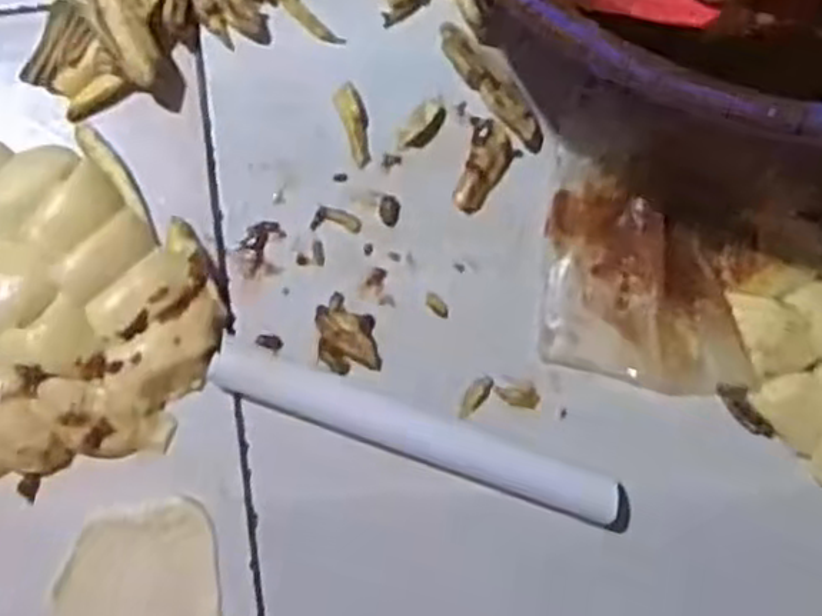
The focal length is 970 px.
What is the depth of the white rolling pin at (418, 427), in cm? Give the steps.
Edges: (211, 361), (628, 510)
Physical span ~ 23.0 cm
Span in the image = sqrt((628 - 211)**2 + (510 - 361)**2) = 443 px
Depth = focal length * physical span / span in the image = 970 * 23.0 / 443 = 50.4 cm
